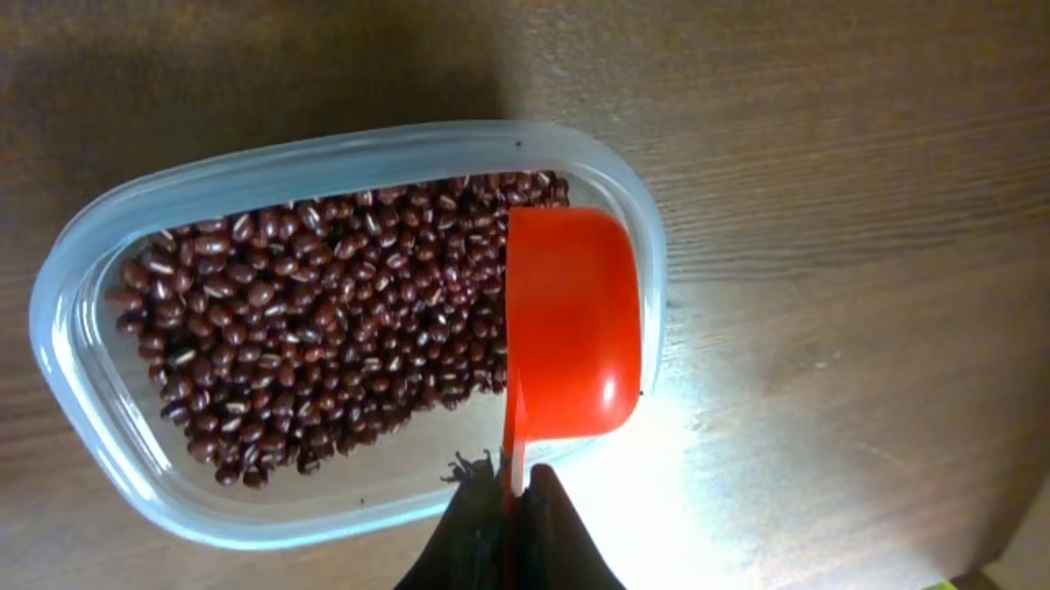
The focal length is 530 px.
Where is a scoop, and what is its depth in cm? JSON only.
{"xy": [575, 310], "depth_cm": 10.9}
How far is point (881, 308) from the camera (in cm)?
30.0
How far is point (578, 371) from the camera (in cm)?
10.9
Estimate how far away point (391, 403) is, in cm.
18.6
